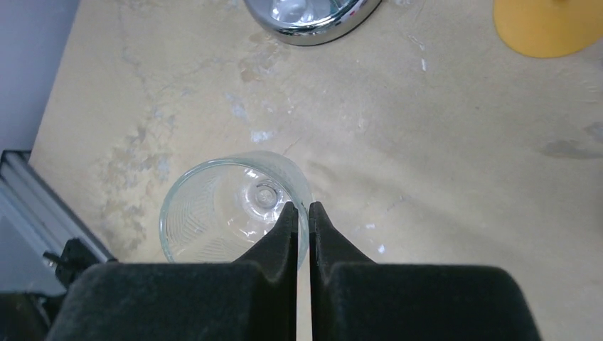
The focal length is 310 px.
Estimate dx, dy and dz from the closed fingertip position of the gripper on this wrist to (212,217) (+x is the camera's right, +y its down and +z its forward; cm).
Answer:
(-5.1, 0.8, 2.2)

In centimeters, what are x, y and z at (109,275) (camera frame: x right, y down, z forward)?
(-2.2, 1.1, 3.3)

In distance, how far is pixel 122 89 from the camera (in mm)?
378

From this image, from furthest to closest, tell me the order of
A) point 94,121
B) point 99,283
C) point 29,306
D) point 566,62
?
point 94,121 > point 29,306 > point 566,62 > point 99,283

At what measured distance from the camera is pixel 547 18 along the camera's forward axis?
0.697 ft

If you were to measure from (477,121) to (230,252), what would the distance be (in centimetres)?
20.3

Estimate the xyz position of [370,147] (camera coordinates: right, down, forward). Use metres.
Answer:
(0.054, -0.024, 0.268)

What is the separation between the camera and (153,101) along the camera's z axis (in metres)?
0.360

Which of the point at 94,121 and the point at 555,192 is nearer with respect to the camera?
the point at 555,192

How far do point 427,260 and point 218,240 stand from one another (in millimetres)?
174

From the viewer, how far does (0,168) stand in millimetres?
482

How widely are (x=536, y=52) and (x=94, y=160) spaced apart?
1.610 ft

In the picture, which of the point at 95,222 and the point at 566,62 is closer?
the point at 566,62

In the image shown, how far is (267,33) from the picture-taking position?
29.8 centimetres

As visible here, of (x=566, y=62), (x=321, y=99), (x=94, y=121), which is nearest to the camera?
(x=566, y=62)

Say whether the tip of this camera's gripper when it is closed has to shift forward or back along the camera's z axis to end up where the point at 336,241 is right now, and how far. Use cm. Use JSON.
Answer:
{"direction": "back", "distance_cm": 5.6}

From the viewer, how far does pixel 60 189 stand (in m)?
0.440

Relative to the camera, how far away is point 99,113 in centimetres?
39.7

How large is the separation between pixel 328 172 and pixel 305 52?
11.3cm

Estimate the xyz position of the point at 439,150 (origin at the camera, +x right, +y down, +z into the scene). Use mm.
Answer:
(106, -20, 247)

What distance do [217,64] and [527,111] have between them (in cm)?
28.3

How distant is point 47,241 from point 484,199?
1.849 ft

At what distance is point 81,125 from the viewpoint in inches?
16.26

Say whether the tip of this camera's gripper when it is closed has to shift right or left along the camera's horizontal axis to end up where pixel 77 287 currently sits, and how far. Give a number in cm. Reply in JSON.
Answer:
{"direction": "left", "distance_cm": 2.3}

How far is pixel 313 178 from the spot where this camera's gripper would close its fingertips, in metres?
0.141

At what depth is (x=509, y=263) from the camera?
0.765 feet

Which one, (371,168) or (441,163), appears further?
(371,168)
